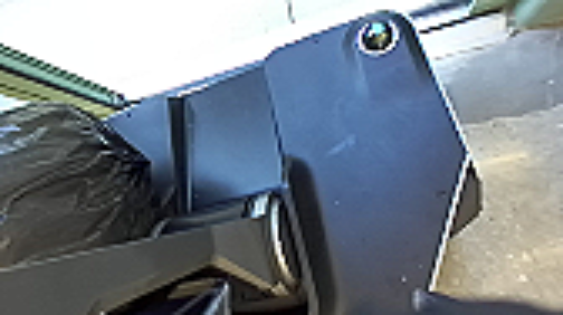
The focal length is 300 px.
**Question:** Which is nearer to the camera, would you say: the spot at (420, 105) or the spot at (21, 259)?
**Answer:** The spot at (21, 259)

**Question:** The spot at (102, 132) and the spot at (21, 259): distance?
**Answer:** 16.9 cm

**Question:** Distance of the spot at (135, 182) from the lens?
**Answer:** 40.6 cm

**Question:** Determine the distance from the spot at (135, 182) to the spot at (420, 105).
**Answer:** 39.7 cm

**Question:** Need depth of the spot at (336, 95) from the camera.
**Answer:** 44.3 cm

